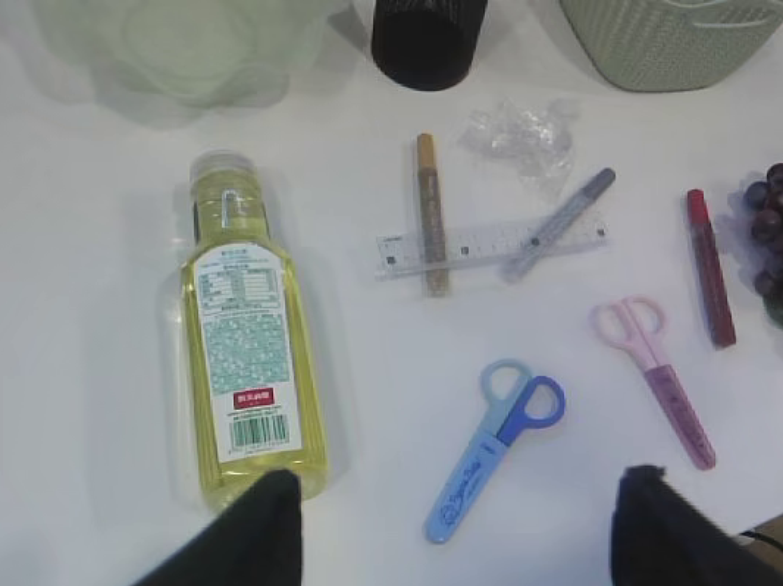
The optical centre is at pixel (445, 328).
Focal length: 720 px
1. In the camera frame (x right, y down, z forward), what are the coordinates of the blue scissors if the origin is placed at the point where the gripper's fingertips meet? Use inches.
1.4, 0.9, 11.9
2. Relative to the point where the closed fingertips meet, find the position of the bottle along the camera axes x right, y down, z forward. Give the answer in inches.
-3.6, 0.3, 8.6
